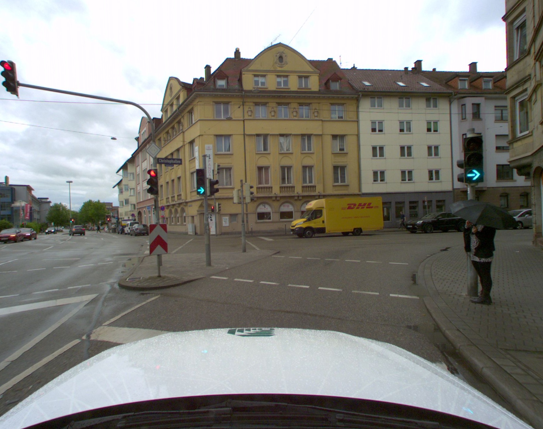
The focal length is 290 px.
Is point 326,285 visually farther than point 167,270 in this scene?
No

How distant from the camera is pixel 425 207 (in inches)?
1461

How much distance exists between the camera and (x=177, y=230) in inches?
1339

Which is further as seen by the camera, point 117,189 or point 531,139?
point 117,189

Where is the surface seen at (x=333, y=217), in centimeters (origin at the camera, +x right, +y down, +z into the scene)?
(448, 26, 2156)

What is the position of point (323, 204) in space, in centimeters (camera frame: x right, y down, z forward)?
(374, -71, 2154)

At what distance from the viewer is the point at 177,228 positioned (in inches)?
1335

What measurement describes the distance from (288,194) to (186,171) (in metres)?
11.4

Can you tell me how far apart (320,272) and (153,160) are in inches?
243

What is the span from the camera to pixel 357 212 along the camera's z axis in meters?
22.0

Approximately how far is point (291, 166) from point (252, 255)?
19.3 meters

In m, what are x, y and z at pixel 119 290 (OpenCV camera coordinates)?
(-3.38, 1.67, 6.09)

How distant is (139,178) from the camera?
163 ft

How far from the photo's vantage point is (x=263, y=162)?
28.7m

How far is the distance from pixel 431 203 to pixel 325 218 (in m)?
17.3

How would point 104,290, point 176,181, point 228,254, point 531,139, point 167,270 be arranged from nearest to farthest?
point 104,290
point 167,270
point 228,254
point 531,139
point 176,181

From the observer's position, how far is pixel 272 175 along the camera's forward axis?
28.8 metres

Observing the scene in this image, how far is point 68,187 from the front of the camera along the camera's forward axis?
52.4m

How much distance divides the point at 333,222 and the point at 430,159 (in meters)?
17.7

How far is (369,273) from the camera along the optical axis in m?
8.02

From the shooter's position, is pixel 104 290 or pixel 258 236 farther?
pixel 258 236

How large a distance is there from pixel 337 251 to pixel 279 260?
3.71 m

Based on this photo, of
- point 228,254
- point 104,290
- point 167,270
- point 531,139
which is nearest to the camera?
point 104,290
